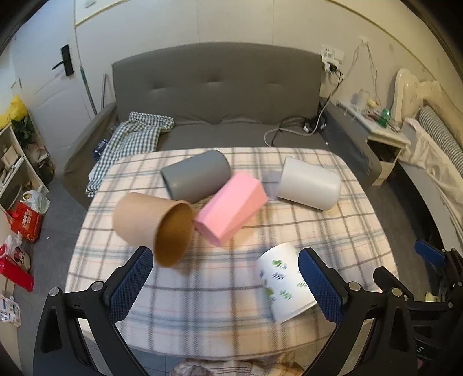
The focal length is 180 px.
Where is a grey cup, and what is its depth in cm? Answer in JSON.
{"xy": [196, 176], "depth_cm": 25.4}
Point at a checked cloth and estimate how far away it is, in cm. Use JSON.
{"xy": [130, 138], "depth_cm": 70.7}
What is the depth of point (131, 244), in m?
0.197
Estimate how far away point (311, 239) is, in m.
0.249
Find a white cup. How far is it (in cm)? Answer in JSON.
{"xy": [309, 183], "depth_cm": 24.9}
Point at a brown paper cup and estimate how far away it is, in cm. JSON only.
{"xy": [153, 228], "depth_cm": 17.2}
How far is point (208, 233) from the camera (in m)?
0.224
